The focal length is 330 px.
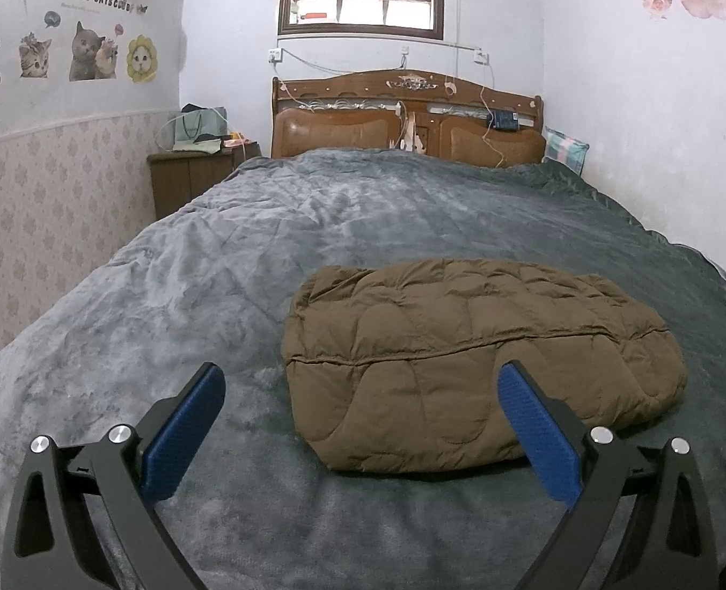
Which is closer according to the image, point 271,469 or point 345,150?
point 271,469

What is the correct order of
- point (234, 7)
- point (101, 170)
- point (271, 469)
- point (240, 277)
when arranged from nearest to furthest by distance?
1. point (271, 469)
2. point (240, 277)
3. point (101, 170)
4. point (234, 7)

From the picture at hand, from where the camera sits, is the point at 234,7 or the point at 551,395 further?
the point at 234,7

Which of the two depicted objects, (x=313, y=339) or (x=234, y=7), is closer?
(x=313, y=339)

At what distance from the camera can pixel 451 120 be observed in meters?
1.902

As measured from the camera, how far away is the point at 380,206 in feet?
3.275

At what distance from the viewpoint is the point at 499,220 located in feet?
3.228

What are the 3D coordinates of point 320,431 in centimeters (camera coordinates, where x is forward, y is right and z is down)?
(26.0, -3.6, 11.7)

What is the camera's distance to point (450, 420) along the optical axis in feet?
0.850

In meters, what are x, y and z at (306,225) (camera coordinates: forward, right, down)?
(0.787, -0.139, -0.171)

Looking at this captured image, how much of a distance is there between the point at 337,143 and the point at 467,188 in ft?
3.120

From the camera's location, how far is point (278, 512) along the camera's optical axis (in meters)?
0.208

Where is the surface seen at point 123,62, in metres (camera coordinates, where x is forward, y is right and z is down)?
(1.102, -1.355, -1.277)

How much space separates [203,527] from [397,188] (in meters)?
1.248

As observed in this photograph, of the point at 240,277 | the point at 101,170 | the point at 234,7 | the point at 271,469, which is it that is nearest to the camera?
the point at 271,469

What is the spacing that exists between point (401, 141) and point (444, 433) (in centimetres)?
199.3

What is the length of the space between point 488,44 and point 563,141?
2.955ft

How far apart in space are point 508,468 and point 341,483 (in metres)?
0.153

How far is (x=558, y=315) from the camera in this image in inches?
12.96

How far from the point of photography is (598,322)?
32.5cm

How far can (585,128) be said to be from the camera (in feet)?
4.617

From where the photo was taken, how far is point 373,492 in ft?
0.772

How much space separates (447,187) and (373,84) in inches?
44.35
